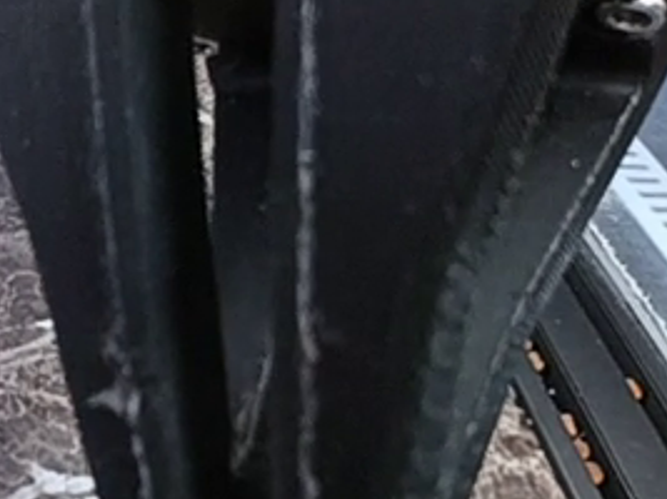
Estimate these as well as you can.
Along the viewing direction, how far away is the spot at pixel (256, 143)? Reply in plain English. The camera is 7.2 centimeters from the spot at pixel (256, 143).
Is the spot at pixel (598, 355) further away from the camera than the spot at pixel (593, 497)? (Y/N) Y
Give me the depth of the spot at pixel (615, 138). Reply in plain English. The depth is 8.4 centimeters.
does the camera sit more than 9.5 centimeters from the spot at pixel (590, 477)
(Y/N) Y
